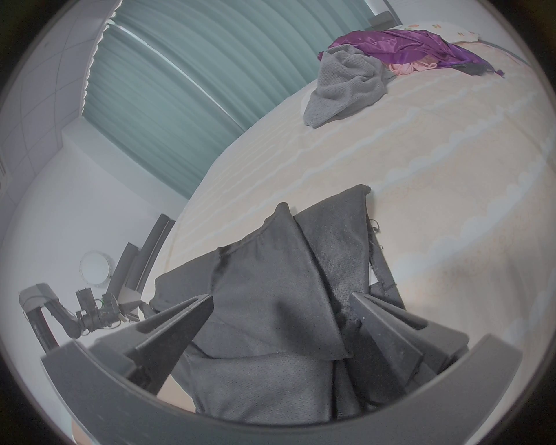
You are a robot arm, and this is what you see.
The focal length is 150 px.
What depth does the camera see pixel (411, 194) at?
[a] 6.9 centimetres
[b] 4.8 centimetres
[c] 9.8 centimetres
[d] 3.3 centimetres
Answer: c
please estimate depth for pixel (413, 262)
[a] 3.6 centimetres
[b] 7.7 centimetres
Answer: b
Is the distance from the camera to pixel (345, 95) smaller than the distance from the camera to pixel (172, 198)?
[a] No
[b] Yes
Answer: b
